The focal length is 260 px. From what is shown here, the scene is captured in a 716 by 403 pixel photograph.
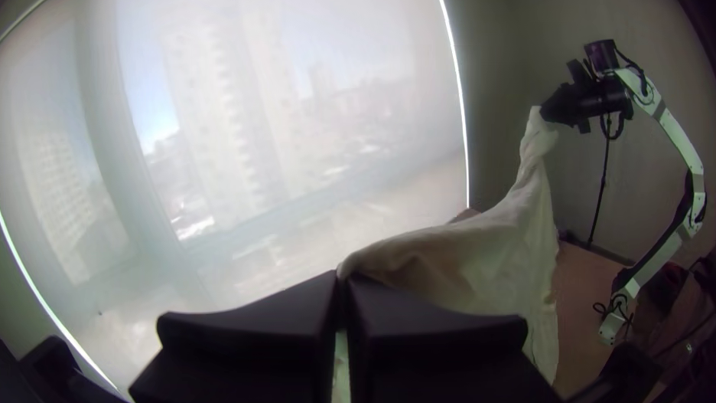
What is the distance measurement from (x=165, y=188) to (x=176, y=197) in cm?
3.9

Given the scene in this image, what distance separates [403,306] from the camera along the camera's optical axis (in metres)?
0.060

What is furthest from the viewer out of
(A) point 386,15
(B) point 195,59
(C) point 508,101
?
(C) point 508,101

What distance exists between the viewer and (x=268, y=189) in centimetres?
73.4

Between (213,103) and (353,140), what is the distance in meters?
0.455

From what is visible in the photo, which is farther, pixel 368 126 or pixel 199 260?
pixel 368 126

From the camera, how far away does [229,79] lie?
582 millimetres

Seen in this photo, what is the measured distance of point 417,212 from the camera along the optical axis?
44.13 inches

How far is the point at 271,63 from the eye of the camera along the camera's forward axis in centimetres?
63.5

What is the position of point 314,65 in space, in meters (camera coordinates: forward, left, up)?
(0.707, 0.123, 0.407)

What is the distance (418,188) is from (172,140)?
91.3 cm

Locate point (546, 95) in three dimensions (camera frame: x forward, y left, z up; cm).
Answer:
(90.5, -86.9, 48.4)

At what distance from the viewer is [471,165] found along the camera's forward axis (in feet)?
4.264

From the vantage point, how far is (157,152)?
52.3 cm

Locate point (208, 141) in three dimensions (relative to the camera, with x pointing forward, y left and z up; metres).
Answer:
(0.599, 0.389, 0.161)

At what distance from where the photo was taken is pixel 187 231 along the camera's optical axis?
62.0 centimetres

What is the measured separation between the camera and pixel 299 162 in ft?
2.521

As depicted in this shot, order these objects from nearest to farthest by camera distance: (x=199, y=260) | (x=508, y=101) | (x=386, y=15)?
1. (x=199, y=260)
2. (x=386, y=15)
3. (x=508, y=101)

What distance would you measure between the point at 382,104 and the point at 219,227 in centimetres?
66.5

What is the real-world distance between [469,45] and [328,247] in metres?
1.090

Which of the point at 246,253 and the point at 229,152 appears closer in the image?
the point at 229,152

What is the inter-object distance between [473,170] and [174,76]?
4.455 feet

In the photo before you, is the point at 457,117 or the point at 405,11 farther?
the point at 457,117
